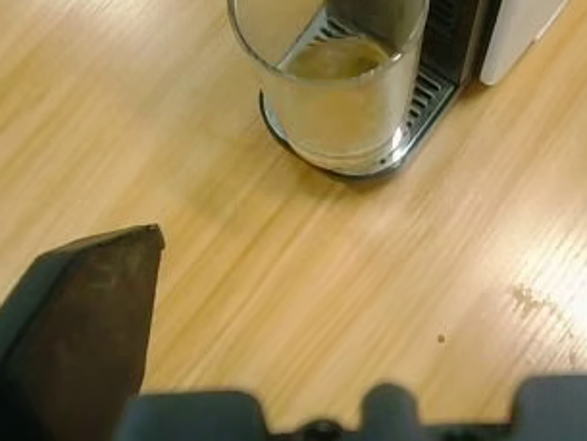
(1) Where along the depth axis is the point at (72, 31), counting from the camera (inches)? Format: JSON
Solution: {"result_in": 13.8}
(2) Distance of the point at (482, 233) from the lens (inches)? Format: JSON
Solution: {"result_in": 11.2}
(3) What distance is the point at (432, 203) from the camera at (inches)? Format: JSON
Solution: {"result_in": 11.6}
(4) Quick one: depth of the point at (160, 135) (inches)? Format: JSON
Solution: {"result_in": 12.8}
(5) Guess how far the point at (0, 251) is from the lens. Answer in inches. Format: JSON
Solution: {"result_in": 12.4}
